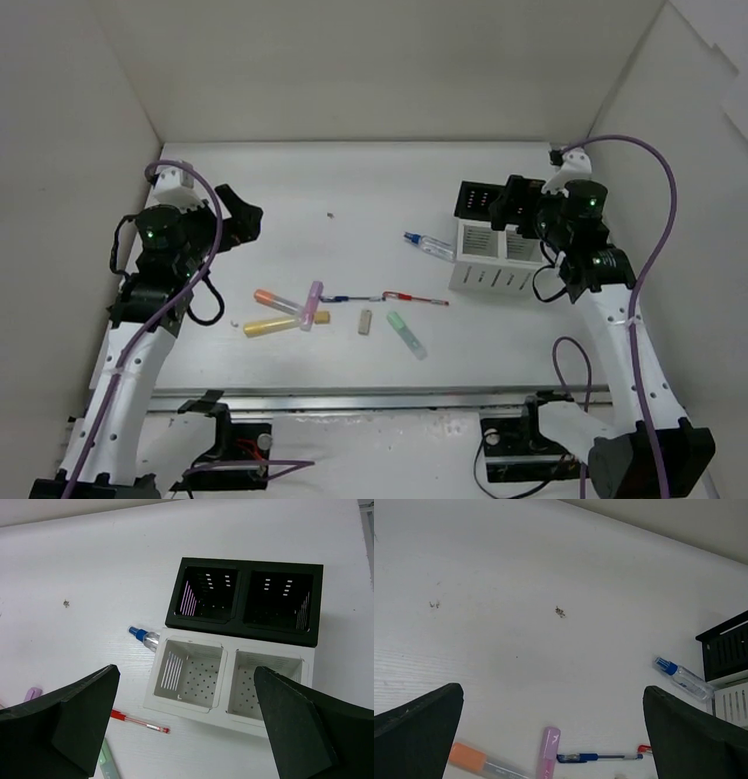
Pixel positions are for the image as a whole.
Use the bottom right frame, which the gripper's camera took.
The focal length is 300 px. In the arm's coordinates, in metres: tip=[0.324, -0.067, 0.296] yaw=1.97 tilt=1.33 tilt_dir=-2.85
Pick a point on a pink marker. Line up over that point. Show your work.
Pink marker: at (545, 771)
Spot straight below the gripper: (469, 749)
Error right in the image ≈ 0.104 m
Error up in the image ≈ -0.022 m
Image right, in the arm's axes = (cos(yaw), sin(yaw)) = (cos(1.97), sin(1.97)) = (-0.389, 0.921)
Image up, in the arm's axes = (-sin(yaw), cos(yaw)) = (-0.921, -0.389)
Move = error right * image right + error up * image up = 0.104 * (-0.389, 0.921) + (-0.022) * (-0.921, -0.389) = (-0.020, 0.104) m
New position = tip + move = (0.324, -0.067) + (-0.020, 0.104) = (0.304, 0.037) m
Length of the move = sqrt((-0.020)^2 + 0.104^2) = 0.106 m
Lined up already (within 0.02 m)? 0.106 >= 0.02, so no
